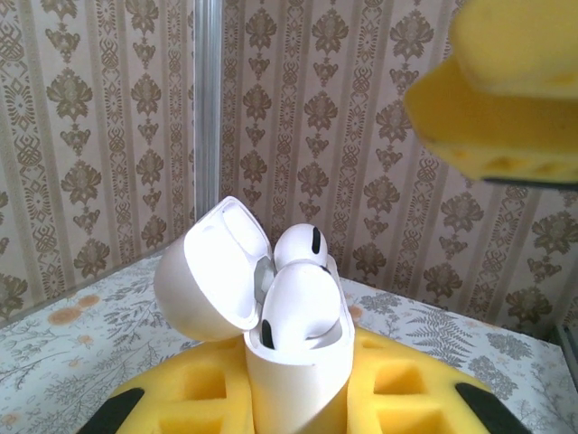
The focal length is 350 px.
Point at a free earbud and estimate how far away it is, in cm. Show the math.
Pixel: (302, 305)
Opposite edges: (264, 303), (340, 308)
Span in pixels = sqrt((340 - 264)**2 + (308 - 303)**2) = 76 px
True span ~ 1.4 cm
Depth = focal length * true span / span in pixels = 350 * 1.4 / 76 = 6.4 cm
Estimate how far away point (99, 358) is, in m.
0.435
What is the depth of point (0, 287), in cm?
49.1
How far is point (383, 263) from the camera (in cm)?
69.5
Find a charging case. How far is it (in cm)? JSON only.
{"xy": [215, 273], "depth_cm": 6.2}
